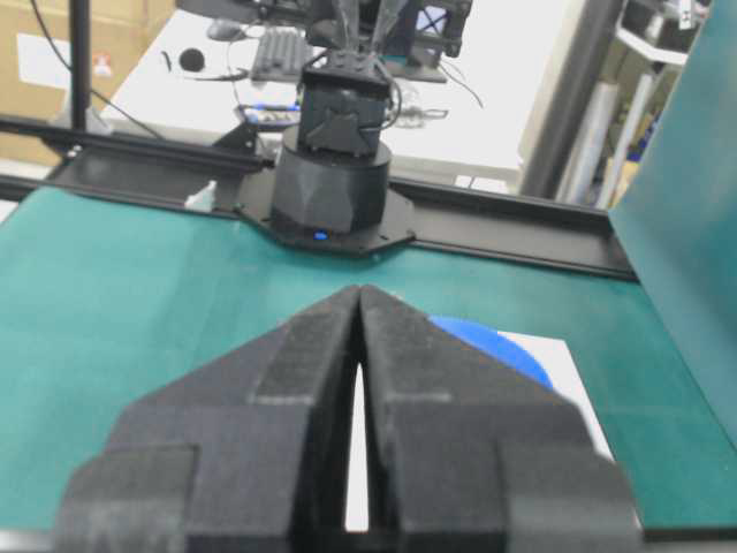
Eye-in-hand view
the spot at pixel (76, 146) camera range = 859 millimeters
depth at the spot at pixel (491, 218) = 839 millimeters
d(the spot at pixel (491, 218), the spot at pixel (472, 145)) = 266 millimeters
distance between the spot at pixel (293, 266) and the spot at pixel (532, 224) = 305 millimeters
